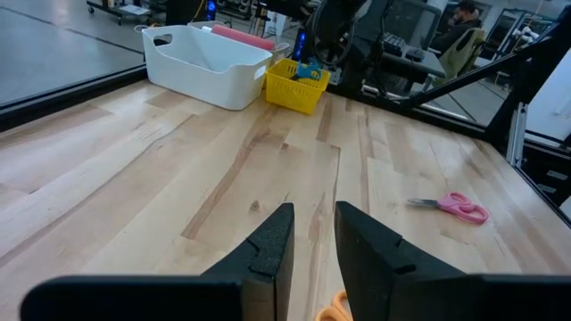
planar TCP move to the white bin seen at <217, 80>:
12.3cm left, 2.3cm up
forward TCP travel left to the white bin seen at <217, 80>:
37.5cm
